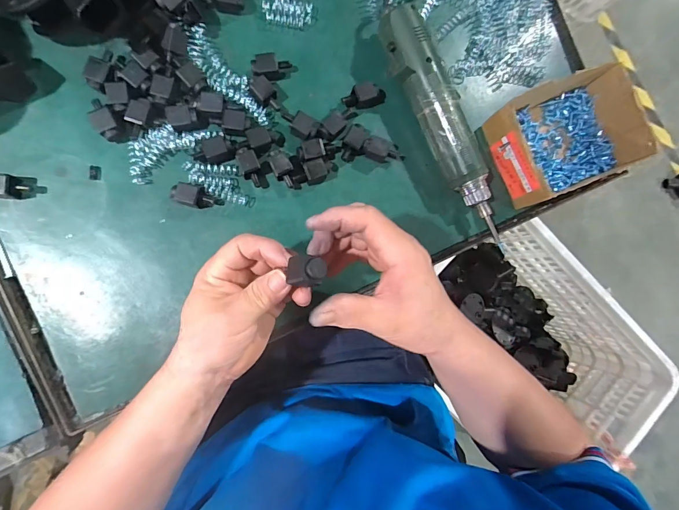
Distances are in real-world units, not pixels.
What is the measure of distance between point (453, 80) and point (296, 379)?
0.40 m

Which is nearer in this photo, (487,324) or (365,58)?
(365,58)

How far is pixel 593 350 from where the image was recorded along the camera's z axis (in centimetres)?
111.8

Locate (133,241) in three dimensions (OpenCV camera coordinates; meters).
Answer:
(-0.196, -0.013, 0.344)

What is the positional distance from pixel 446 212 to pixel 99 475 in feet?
1.24

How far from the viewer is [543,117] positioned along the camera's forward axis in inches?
15.91

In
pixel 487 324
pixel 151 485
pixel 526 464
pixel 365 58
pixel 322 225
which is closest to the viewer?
pixel 322 225

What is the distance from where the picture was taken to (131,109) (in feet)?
1.09

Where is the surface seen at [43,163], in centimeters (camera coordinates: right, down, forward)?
(-27.7, -8.5, 33.8)

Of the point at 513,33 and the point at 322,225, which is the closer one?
the point at 322,225

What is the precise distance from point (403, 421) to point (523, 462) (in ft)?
0.40

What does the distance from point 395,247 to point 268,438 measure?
25.4 cm

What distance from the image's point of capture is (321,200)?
1.217ft

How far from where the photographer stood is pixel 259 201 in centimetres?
36.0

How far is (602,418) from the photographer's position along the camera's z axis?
97.5 cm

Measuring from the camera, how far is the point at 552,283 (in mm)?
986

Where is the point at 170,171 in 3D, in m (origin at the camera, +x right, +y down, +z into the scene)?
(-0.165, -0.081, 0.352)

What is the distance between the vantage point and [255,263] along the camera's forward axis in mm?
280

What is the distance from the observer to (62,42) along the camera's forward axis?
0.35m

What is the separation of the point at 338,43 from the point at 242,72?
10.6 cm

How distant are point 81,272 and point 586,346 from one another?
4.327 feet

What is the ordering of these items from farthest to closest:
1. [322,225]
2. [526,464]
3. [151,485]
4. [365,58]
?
[365,58] > [526,464] > [151,485] > [322,225]

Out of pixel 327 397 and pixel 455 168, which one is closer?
pixel 455 168
